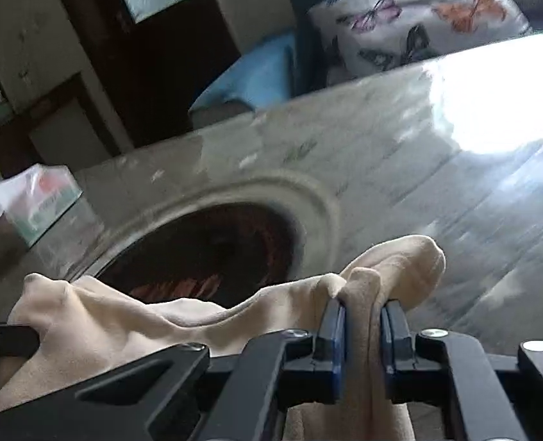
am i right that the point at (195, 225) is further from camera than the point at (143, 22)
True or false?
false
Find the distance between the point at (436, 113) and the camera.
40.6 cm
What distance is the point at (60, 356) from the camera at?
20.1 cm
What's the depth to the point at (229, 102)?
135.8 cm
What distance is the point at (452, 79) from the camera at?
45.5 cm
